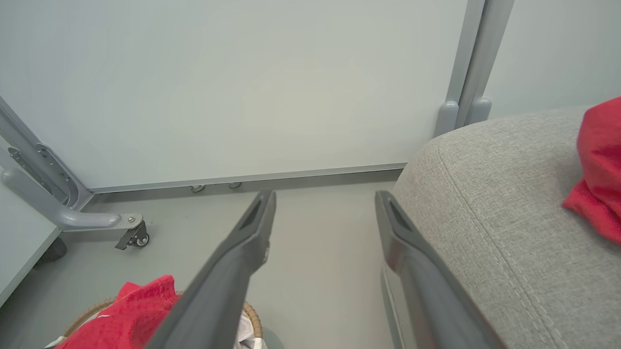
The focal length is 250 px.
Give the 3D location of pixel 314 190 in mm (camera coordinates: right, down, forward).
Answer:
(11, 45, 691)

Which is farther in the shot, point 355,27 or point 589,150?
point 355,27

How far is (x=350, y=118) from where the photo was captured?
53.9cm

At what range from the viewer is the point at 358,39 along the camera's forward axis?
0.438 meters

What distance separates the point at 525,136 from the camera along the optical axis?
0.738ft

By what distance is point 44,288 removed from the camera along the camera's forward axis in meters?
0.560

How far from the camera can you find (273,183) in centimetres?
73.4

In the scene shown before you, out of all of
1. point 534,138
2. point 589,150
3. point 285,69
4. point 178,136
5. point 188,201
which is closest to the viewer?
point 589,150

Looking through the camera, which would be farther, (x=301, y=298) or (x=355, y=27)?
(x=301, y=298)

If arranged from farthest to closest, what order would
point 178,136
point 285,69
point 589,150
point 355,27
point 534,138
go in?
point 178,136 → point 285,69 → point 355,27 → point 534,138 → point 589,150

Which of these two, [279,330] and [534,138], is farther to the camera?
[279,330]

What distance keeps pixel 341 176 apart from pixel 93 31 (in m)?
0.612

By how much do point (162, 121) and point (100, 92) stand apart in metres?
0.127

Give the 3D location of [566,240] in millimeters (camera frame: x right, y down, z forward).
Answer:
(164, 42, 149)

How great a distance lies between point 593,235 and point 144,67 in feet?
2.103

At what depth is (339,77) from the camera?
0.481 metres

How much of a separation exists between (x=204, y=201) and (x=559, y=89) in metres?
0.883

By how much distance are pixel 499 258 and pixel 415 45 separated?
0.404m

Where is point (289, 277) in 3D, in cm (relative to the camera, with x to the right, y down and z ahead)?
(-4.2, 21.2, 50.9)

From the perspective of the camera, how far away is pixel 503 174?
20.3 cm

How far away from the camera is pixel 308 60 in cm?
46.2

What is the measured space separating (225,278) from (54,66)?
2.177 feet

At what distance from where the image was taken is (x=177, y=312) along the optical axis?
0.061 m
